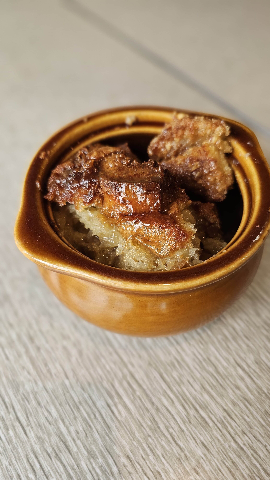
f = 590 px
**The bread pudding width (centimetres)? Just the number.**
8.2

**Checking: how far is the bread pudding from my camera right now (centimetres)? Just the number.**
24.9

